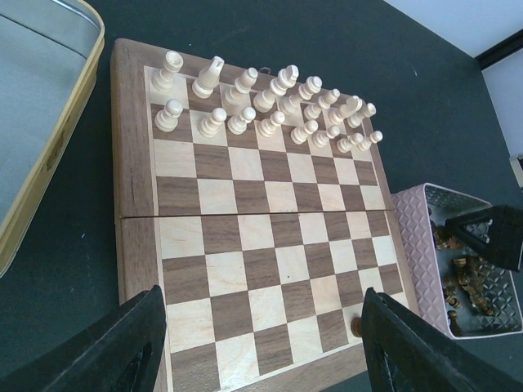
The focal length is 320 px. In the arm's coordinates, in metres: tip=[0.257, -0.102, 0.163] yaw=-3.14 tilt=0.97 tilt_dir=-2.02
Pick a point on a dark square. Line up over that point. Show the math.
Dark square: at (221, 229)
Going straight down, the gripper lands at: (151, 318)
Offset right in the image ≈ 0.042 m
Offset up in the image ≈ 0.065 m
Image right, in the arm's axes = (cos(yaw), sin(yaw)) = (cos(-3.14), sin(-3.14)) = (-1.000, -0.002)
Image up, in the arm's axes = (-sin(yaw), cos(yaw)) = (0.002, -1.000)
Move = offset right * image right + offset up * image up = 0.042 * (-1.000, -0.002) + 0.065 * (0.002, -1.000) = (-0.042, -0.065) m
Goal = tip + move = (0.257, -0.102) + (-0.042, -0.065) = (0.215, -0.167) m
Distance to move = sqrt((-0.042)^2 + (-0.065)^2) = 0.077 m
Lined up before the move (within 0.02 m)? 0.077 >= 0.02, so no
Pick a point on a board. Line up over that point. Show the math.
Board: at (264, 236)
Going straight down, the gripper lands at: (151, 318)
Offset right in the image ≈ 0.080 m
Offset up in the image ≈ 0.065 m
Image right, in the arm's axes = (cos(yaw), sin(yaw)) = (cos(-3.14), sin(-3.14)) = (-1.000, -0.002)
Image up, in the arm's axes = (-sin(yaw), cos(yaw)) = (0.002, -1.000)
Move = offset right * image right + offset up * image up = 0.080 * (-1.000, -0.002) + 0.065 * (0.002, -1.000) = (-0.080, -0.065) m
Goal = tip + move = (0.257, -0.102) + (-0.080, -0.065) = (0.177, -0.167) m
Distance to move = sqrt((-0.080)^2 + (-0.065)^2) = 0.103 m
Lined up before the move (within 0.02 m)? 0.103 >= 0.02, so no
